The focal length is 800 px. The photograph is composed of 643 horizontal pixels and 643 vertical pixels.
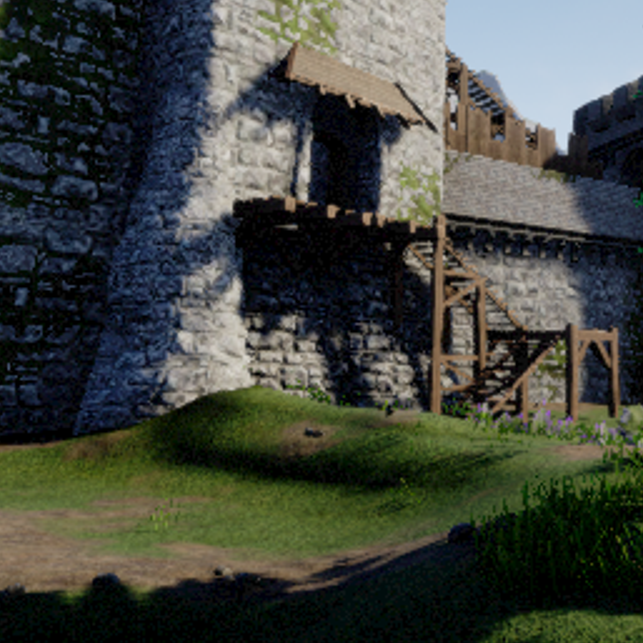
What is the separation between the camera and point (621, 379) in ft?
117

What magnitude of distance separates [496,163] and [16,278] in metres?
18.3

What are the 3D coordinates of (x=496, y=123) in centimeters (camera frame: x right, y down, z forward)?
(792, -899, 3502)

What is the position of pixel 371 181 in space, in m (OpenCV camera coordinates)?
(1.65, -4.51, 25.56)

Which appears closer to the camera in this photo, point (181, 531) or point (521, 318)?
point (181, 531)

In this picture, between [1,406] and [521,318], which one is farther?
[521,318]

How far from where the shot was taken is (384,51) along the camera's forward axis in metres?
25.7

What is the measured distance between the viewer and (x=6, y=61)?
69.4ft

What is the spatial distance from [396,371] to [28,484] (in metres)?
10.8

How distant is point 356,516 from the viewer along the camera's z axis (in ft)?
43.5

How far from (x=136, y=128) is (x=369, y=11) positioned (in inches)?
320

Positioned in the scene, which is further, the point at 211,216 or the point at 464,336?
the point at 464,336

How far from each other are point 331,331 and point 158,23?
32.8 feet

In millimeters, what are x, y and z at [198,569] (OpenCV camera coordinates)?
(-1247, 2730, 10299)

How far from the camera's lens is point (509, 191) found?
3211 cm

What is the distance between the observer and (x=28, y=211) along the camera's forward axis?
21706 mm

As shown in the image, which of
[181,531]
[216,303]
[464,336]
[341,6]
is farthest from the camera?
[464,336]

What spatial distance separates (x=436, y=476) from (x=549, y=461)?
1.94m

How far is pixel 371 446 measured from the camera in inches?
626

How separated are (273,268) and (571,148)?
17960 millimetres

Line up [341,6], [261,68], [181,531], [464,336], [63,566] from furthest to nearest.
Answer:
[464,336], [341,6], [261,68], [181,531], [63,566]

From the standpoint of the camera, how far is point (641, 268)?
36.5m

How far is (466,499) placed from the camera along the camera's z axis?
12.1 meters
